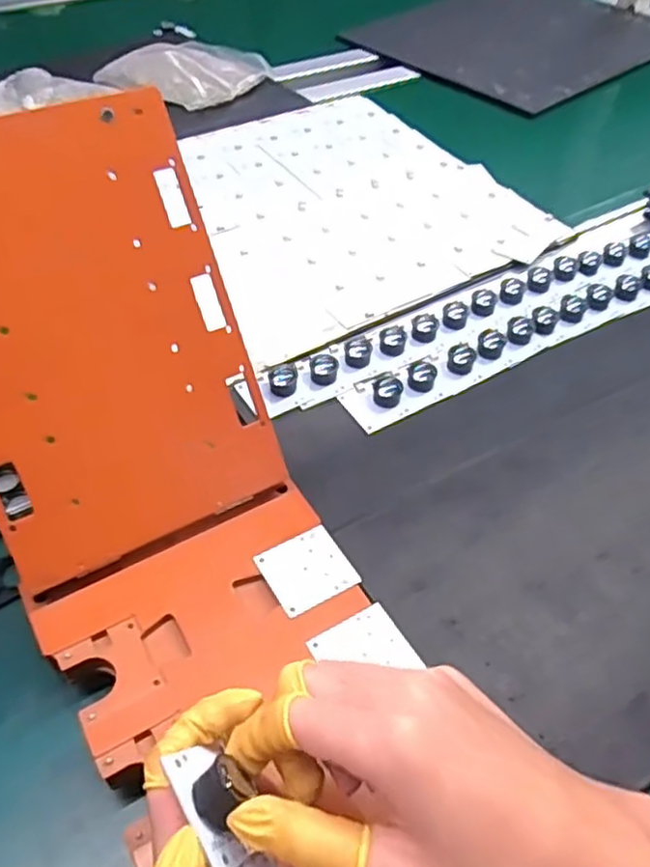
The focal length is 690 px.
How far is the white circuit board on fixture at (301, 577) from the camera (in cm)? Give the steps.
Endpoints: (270, 589), (341, 551)
True size ~ 4.7 cm
Size in the image = sqrt((341 - 270)**2 + (589 - 551)**2) = 81 px
Distance = focal length * true size / size in the image = 690 * 4.7 / 81 = 40.0 cm
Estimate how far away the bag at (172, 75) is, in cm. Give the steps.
Endpoints: (93, 80), (271, 69)
True size ~ 23.2 cm
Size in the image = sqrt((271 - 93)**2 + (80 - 69)**2) = 178 px
Distance = focal length * true size / size in the image = 690 * 23.2 / 178 = 89.9 cm
